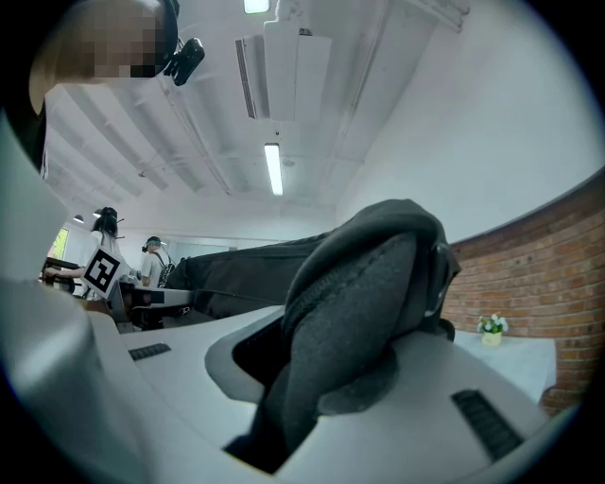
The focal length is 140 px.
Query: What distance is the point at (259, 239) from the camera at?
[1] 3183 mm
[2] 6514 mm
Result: [1]
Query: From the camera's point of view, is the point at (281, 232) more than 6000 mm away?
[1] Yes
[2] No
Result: [2]
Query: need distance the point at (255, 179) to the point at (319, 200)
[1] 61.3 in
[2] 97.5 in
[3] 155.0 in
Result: [1]
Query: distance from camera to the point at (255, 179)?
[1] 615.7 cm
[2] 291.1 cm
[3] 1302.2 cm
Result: [2]
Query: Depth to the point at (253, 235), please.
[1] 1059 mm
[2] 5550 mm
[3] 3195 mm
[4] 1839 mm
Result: [3]
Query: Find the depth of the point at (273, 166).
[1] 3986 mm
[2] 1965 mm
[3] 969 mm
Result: [2]
